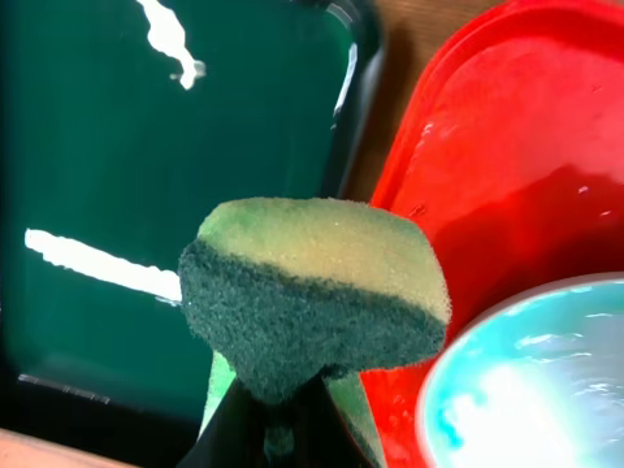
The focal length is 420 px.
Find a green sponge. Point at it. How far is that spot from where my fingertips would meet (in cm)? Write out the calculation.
Where the fingertips would meet: at (276, 384), depth ≈ 9.5 cm
Green sponge: at (315, 299), depth ≈ 7.0 cm
Ahead = object depth - fingertip depth = 7.0 - 9.5 = -2.5 cm
Right of the fingertips ≈ 0.7 cm
Down from the fingertips ≈ -2.3 cm
Straight-line distance = sqrt(ahead^2 + right^2 + down^2) = sqrt((-2.5)^2 + 0.7^2 + (-2.3)^2) = 3.5 cm
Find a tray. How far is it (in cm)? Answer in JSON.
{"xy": [537, 176], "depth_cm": 19.3}
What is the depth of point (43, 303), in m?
0.26
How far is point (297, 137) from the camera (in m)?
0.20
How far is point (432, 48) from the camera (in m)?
0.18
